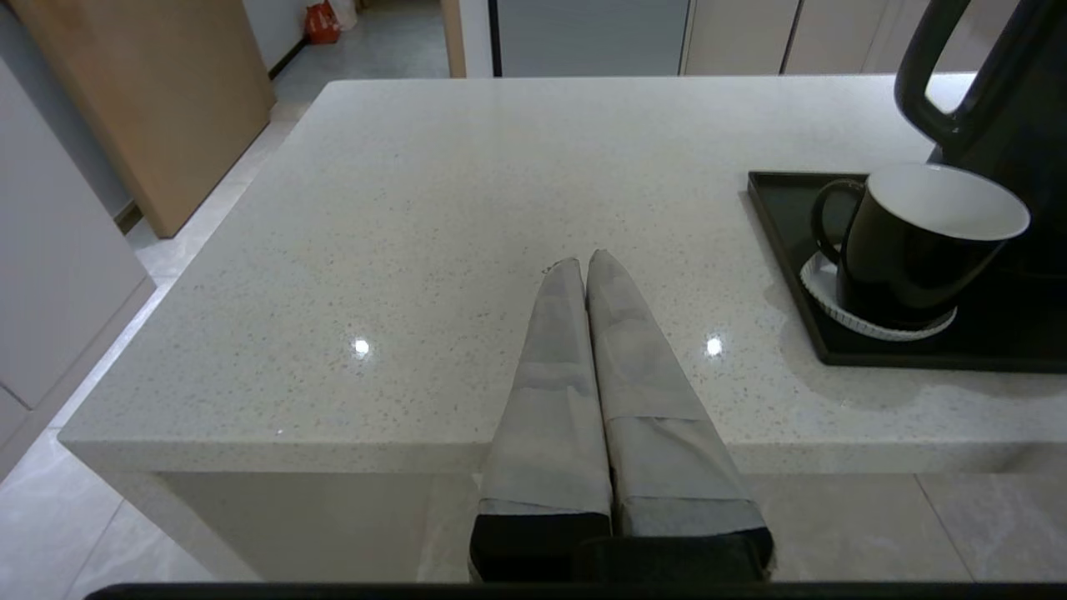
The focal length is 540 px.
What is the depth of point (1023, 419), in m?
0.335
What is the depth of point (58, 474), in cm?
103.8
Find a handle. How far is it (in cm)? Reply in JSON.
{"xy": [817, 217], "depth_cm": 40.1}
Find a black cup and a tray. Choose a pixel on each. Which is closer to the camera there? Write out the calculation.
Black cup: at (935, 219), depth ~ 33.3 cm
Tray: at (1005, 336), depth ~ 38.1 cm
Compare the depths: 33.3 < 38.1
Closer to the camera: black cup
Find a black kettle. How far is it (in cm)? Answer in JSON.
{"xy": [998, 138], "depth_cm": 38.1}
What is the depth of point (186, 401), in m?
0.353
